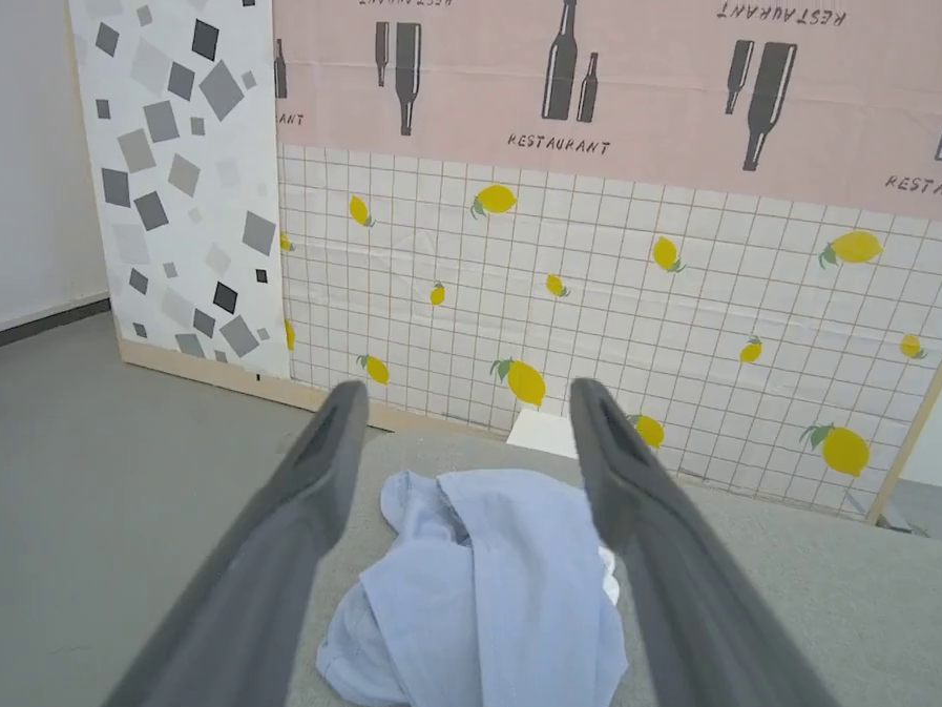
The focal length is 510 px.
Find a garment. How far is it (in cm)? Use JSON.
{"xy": [492, 610], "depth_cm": 29.3}
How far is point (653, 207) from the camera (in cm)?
87.8
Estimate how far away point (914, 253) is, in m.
0.778
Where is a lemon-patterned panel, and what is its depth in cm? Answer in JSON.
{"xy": [619, 283], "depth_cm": 94.3}
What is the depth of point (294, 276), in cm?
116.9
